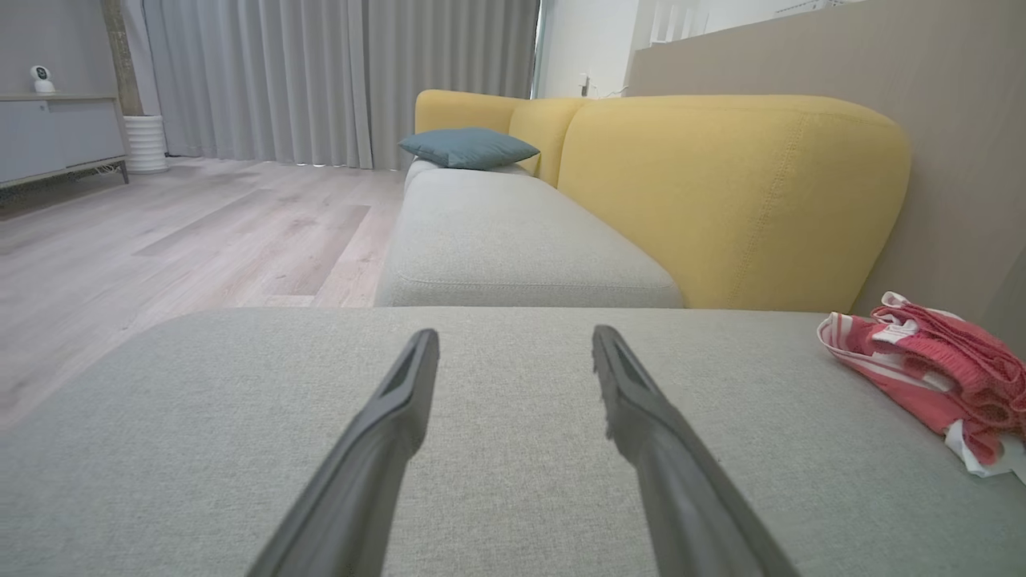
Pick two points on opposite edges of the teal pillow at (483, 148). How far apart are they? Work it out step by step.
Real size ≈ 61.4 cm
Opposite edges: (402, 148), (536, 148)
Size in the image = 536 − 402 = 134 px
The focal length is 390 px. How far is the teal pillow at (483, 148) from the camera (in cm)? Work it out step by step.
Distance from the camera = focal length × real size ÷ size in the image = 390 × 61.4 ÷ 134 = 178.7 cm
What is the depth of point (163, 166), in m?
2.585
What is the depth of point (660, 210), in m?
0.880
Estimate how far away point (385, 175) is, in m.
3.219
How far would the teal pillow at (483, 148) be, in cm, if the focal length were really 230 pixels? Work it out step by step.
Distance from the camera = focal length × real size ÷ size in the image = 230 × 61.4 ÷ 134 = 105.4 cm
